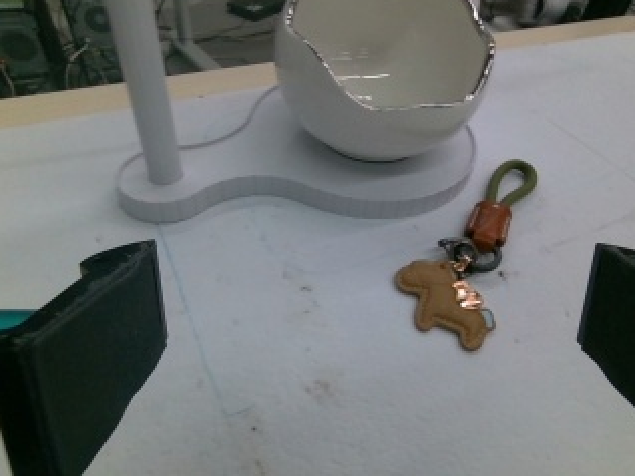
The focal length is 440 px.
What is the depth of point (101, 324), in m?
0.067
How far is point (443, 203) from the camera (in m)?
0.286
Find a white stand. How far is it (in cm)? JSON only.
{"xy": [203, 191], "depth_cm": 25.9}
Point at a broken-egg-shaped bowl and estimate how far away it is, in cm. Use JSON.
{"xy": [384, 75], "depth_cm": 31.9}
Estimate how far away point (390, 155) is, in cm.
26.8
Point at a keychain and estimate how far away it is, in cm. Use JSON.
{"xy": [463, 260], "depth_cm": 24.4}
